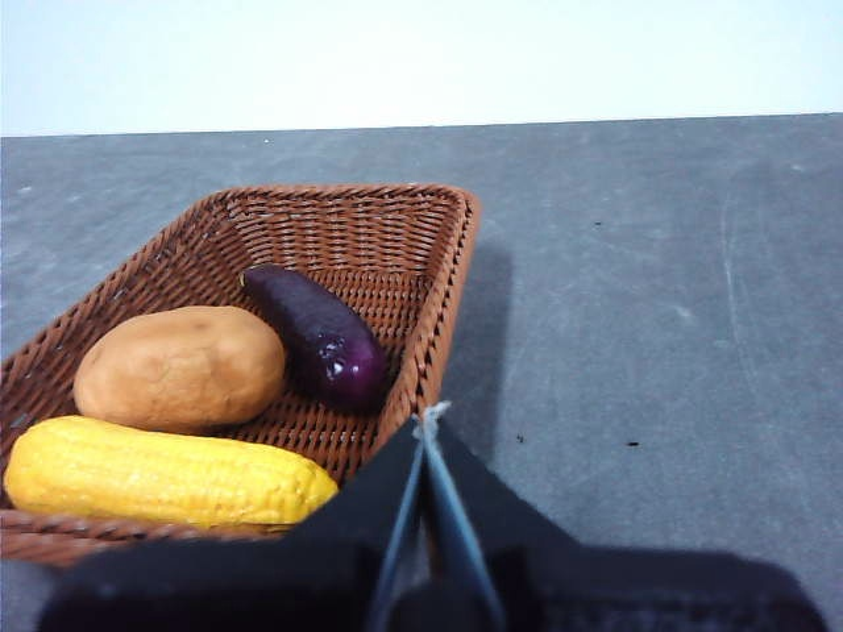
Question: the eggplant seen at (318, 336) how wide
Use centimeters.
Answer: About 3.8 centimeters.

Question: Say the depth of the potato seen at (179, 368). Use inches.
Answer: About 9.8 inches.

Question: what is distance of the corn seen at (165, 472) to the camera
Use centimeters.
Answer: About 21.8 centimeters.

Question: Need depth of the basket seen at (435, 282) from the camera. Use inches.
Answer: About 12.2 inches.

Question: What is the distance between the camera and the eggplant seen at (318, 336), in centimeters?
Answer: About 28.0 centimeters.

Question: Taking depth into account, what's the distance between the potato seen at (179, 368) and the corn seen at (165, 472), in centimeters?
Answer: About 4.8 centimeters.

